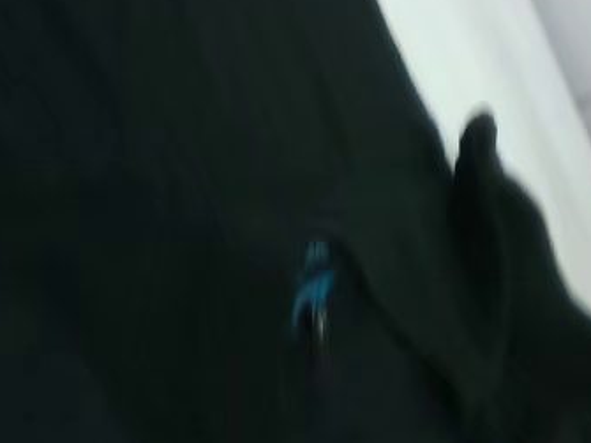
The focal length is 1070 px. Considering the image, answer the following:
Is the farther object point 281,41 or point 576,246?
point 576,246

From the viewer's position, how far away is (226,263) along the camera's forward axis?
13.89 inches

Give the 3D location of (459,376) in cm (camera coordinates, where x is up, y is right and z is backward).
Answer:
(-6.8, 7.1, -46.9)

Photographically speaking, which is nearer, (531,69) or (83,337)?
(83,337)

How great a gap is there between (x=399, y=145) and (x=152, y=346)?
24.9 cm

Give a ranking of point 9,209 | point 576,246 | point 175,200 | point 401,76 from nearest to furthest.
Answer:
point 9,209 < point 175,200 < point 401,76 < point 576,246

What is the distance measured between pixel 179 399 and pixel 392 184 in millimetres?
216

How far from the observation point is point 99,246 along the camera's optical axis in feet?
0.99

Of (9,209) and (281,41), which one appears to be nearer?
(9,209)

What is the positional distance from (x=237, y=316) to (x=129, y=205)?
0.05 metres

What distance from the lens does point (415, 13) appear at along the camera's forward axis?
0.67 metres

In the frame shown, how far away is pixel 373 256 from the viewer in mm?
445

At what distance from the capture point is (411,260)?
0.48 m

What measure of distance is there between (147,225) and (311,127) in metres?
0.14

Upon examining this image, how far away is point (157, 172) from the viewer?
343 millimetres

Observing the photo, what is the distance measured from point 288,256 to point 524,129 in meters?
0.44

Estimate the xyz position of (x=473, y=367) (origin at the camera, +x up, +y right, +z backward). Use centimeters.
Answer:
(-6.6, 8.0, -48.4)

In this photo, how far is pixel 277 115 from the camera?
428 mm

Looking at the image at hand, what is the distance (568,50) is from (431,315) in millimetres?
584

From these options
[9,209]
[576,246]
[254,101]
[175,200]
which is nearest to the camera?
[9,209]

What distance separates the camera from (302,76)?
0.46m

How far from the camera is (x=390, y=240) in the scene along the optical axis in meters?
0.47

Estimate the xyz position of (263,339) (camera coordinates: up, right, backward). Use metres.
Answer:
(-0.039, -0.010, -0.354)
